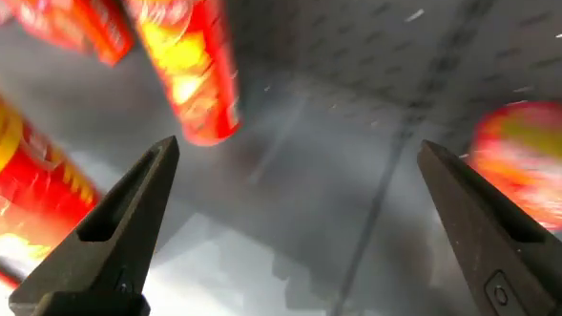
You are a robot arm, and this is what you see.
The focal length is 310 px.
Which object lies further away from the lens, the spot at pixel 272,172 or the spot at pixel 530,302? Answer: The farther one is the spot at pixel 272,172.
Which one's further back, the spot at pixel 476,22 or the spot at pixel 143,117? Answer: The spot at pixel 143,117, by depth.
How much farther than the spot at pixel 128,187 is the spot at pixel 456,96 from the camera in cm? Answer: Around 19 centimeters deeper.
Range to the spot at pixel 384,214 in cm? Answer: The spot at pixel 384,214 sits about 31 centimeters away.
How far is the spot at pixel 530,302 to the spot at pixel 272,172 in cm? Answer: Approximately 28 centimeters.
